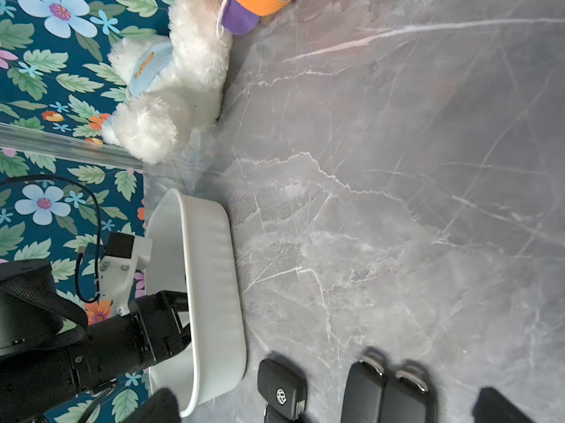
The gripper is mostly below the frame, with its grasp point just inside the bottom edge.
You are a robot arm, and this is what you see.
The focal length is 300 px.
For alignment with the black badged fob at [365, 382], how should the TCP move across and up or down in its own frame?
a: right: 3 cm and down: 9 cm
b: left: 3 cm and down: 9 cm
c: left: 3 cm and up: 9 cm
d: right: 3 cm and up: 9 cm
a: right: 3 cm and down: 9 cm
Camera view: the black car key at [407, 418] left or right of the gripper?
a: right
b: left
a: right
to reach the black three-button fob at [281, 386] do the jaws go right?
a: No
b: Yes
a: No
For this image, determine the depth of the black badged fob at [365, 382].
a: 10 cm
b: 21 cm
b: 21 cm
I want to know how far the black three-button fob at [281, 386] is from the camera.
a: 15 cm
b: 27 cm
b: 27 cm
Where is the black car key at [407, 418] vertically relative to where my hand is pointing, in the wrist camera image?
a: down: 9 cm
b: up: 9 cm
a: down: 9 cm
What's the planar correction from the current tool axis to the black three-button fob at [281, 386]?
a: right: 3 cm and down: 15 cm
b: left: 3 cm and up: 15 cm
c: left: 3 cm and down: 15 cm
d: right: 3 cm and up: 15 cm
c: left: 3 cm and down: 15 cm
